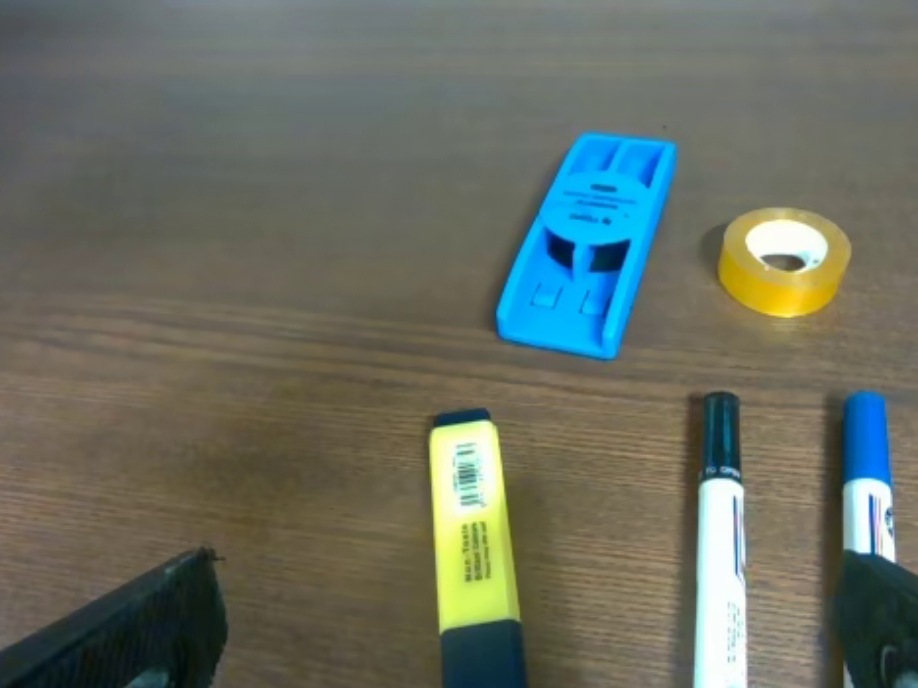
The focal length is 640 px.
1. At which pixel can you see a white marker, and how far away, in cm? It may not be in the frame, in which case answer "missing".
column 716, row 530, 20.8 cm
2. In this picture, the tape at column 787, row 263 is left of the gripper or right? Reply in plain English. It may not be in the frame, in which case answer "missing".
To line up with the tape at column 787, row 263, the gripper must shift right.
